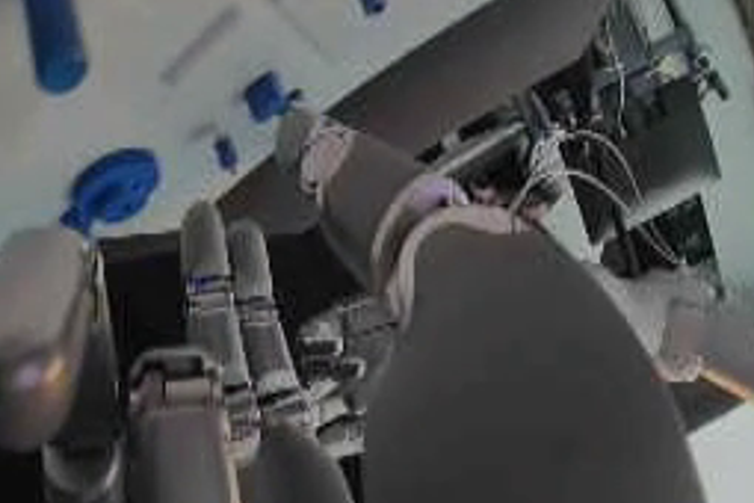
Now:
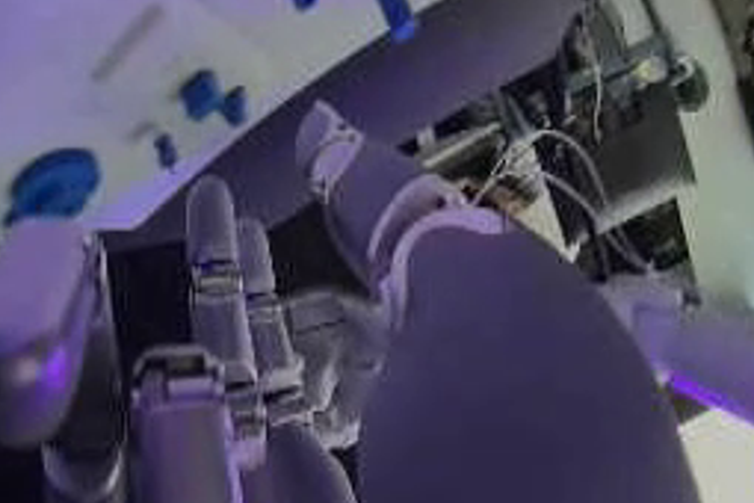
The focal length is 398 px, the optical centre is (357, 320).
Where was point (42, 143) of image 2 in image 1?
[107, 143]
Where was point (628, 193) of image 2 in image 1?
[657, 188]
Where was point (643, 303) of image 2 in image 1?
[678, 297]
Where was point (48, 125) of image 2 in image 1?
[113, 125]
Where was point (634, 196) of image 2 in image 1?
[662, 191]
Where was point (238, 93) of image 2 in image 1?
[296, 95]
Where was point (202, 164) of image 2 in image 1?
[253, 164]
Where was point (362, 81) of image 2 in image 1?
[406, 84]
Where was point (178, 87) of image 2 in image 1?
[243, 89]
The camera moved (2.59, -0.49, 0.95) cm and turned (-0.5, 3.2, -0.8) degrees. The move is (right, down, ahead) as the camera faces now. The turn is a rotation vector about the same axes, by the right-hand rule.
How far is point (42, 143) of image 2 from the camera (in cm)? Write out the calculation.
In image 1: (107, 143)
Lens distortion: too large to triangulate
Depth by eye ≈ 17.6 cm
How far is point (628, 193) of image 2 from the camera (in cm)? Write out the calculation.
In image 1: (657, 188)
Lens distortion: too large to triangulate
Depth by eye ≈ 125.4 cm
